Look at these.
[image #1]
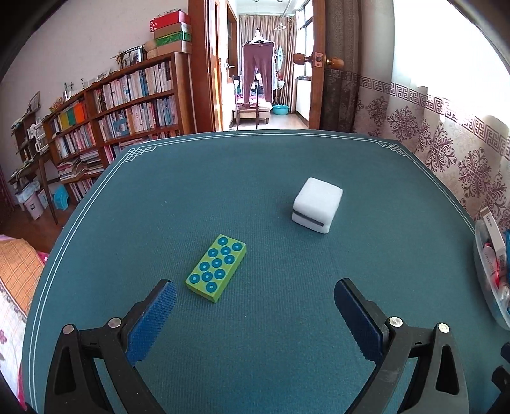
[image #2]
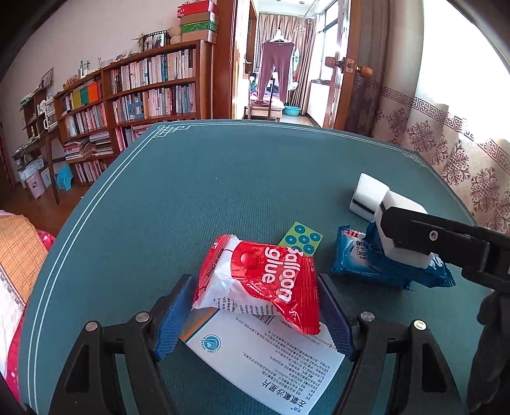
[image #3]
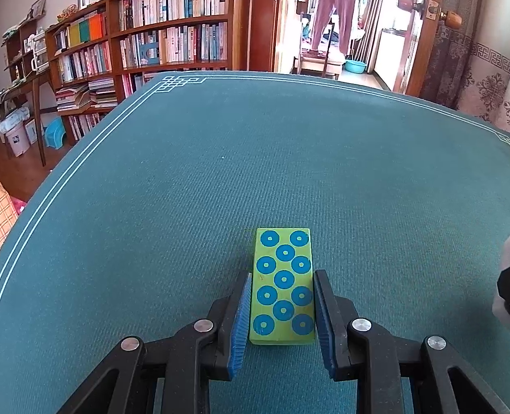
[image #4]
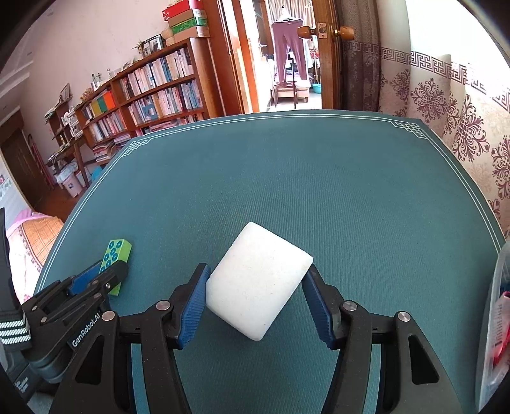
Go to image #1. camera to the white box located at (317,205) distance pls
199 millimetres
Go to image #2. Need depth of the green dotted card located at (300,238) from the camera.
165 millimetres
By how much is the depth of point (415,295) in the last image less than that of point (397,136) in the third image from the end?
549 millimetres
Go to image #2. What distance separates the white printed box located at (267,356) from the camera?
93 millimetres
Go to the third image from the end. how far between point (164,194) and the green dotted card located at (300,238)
164 millimetres
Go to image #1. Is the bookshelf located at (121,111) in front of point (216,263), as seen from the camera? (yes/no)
No
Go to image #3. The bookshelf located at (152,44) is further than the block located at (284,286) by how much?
1018 millimetres
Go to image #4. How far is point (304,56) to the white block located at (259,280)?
2699 millimetres
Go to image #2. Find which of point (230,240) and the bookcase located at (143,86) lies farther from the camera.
The bookcase located at (143,86)
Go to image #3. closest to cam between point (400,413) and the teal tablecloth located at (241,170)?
Point (400,413)
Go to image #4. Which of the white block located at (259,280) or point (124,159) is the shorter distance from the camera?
The white block located at (259,280)
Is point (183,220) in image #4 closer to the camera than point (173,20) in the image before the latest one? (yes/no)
Yes
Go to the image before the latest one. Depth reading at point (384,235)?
160 millimetres
